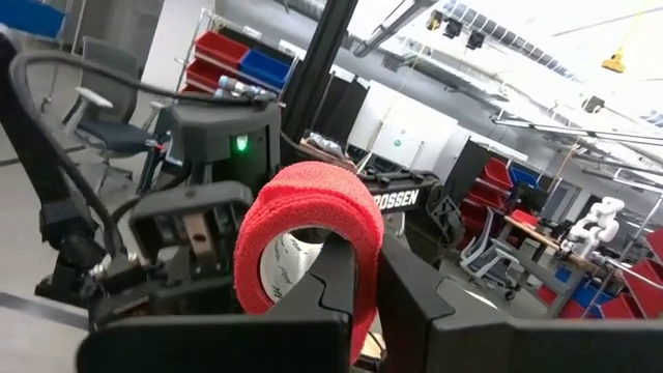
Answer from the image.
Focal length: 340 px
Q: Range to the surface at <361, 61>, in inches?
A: 190.4 in
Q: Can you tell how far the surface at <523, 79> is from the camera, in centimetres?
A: 425.5 cm
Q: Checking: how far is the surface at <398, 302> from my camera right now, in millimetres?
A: 75 mm
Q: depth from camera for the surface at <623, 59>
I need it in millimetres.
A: 1475 mm
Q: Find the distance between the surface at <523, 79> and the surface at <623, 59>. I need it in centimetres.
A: 312.0 cm
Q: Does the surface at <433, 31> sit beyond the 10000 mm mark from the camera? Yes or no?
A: no
